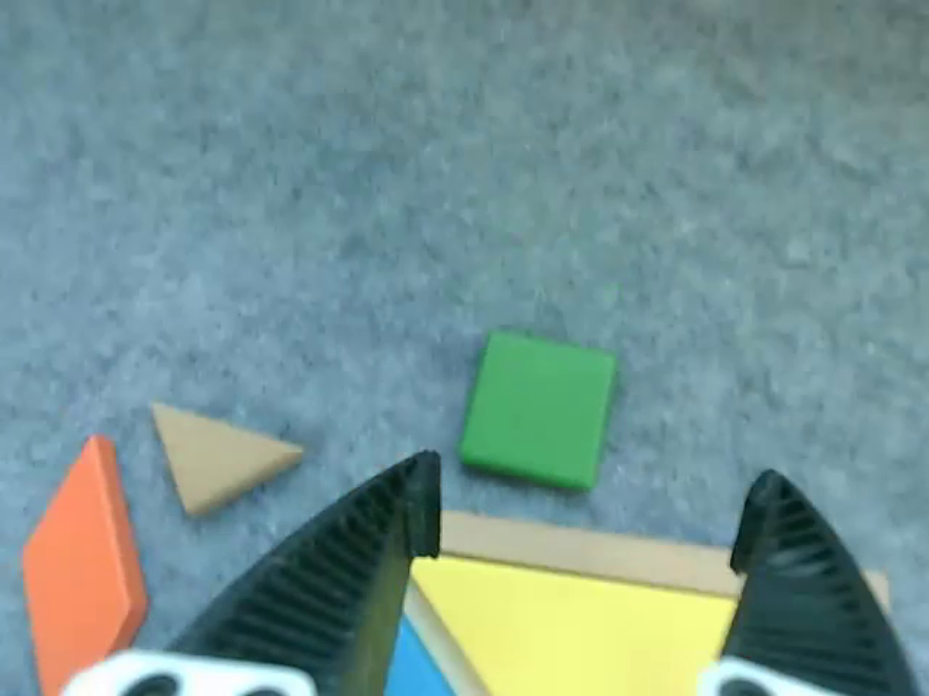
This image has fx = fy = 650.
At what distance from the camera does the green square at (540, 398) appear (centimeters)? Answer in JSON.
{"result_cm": 16.8}
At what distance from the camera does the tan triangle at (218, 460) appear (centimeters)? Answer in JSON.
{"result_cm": 17.3}
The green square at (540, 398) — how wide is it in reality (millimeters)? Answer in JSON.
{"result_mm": 35}
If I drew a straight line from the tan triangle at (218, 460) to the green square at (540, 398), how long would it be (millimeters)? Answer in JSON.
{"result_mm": 86}
